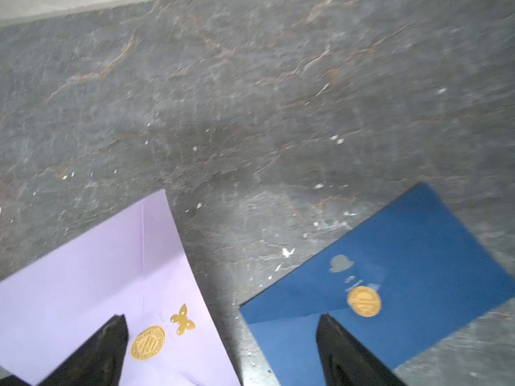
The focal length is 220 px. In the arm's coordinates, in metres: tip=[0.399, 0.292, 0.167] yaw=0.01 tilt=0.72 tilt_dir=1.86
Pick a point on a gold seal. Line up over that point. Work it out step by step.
Gold seal: at (147, 343)
Spot straight below the gripper: (259, 282)
Offset right in the picture ≈ -0.074 m
Offset up in the picture ≈ -0.033 m
Picture right, in the arm's axes = (cos(yaw), sin(yaw)) = (cos(0.01), sin(0.01)) = (1.000, 0.010)
Picture up, in the arm's axes = (-sin(yaw), cos(yaw)) = (-0.010, 1.000)
Move = offset right · picture right + offset up · picture up = -0.074 · (1.000, 0.010) + (-0.033) · (-0.010, 1.000) = (-0.074, -0.034) m
Target = tip + move = (0.399, 0.292) + (-0.074, -0.034) = (0.325, 0.258) m
Distance to move = √((-0.074)² + (-0.034)²) = 0.081 m
Lined up to begin with (within 0.02 m)? 0.081 ≥ 0.02, so no
